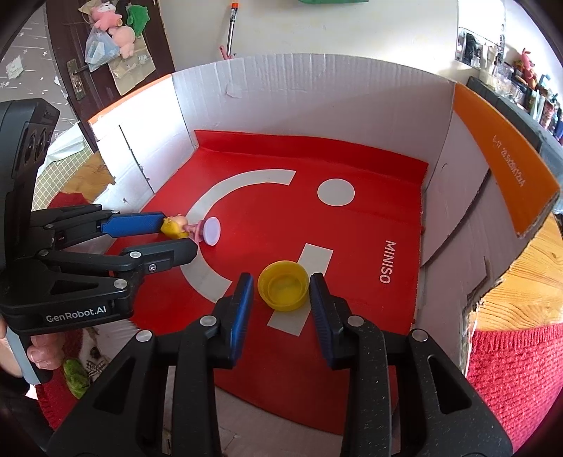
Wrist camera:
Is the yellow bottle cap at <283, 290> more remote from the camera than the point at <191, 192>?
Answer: No
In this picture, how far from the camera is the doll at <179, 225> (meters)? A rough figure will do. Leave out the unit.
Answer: 0.15
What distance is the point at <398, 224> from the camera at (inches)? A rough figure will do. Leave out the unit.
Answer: 6
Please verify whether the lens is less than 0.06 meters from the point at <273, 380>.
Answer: No
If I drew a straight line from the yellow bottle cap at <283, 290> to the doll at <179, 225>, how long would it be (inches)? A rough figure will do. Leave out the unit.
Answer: 4
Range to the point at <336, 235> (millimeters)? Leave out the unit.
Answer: 154
